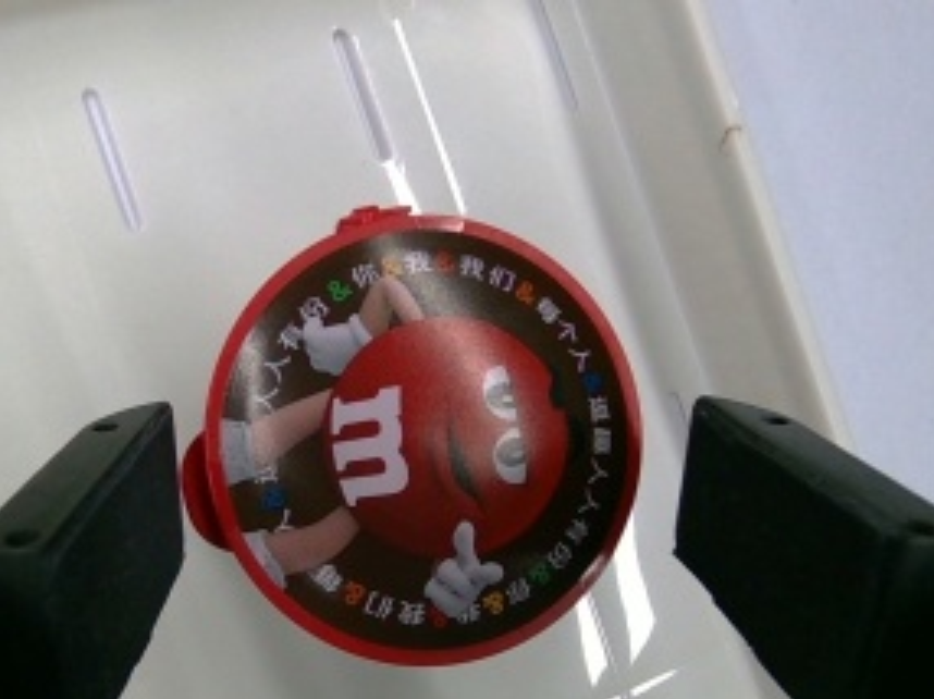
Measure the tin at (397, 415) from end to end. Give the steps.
Actual size ≈ 5.8 cm
Opposite edges: (266, 284), (578, 596)
Size in pixels = √((578 − 266)² + (596 − 284)²) = 441 px
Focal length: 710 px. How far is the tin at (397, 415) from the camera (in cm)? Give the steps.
Depth = focal length × actual size / size in pixels = 710 × 5.8 / 441 = 9.3 cm
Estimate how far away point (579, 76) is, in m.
0.193
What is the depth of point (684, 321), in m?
0.193
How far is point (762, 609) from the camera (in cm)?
8.0
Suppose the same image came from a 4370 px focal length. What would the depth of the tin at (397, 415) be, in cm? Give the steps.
Depth = focal length × actual size / size in pixels = 4370 × 5.8 / 441 = 57.5 cm
